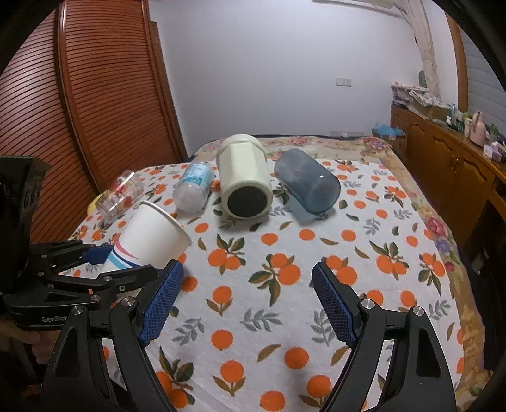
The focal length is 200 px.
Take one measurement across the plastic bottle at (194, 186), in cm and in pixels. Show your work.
True size: about 9.1 cm
Opposite edges: (182, 211), (206, 164)
Apparent size = sqrt((206 - 182)^2 + (211 - 164)^2) = 53 px
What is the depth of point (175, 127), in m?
1.281
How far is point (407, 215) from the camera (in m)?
0.231
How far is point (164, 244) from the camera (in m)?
0.161
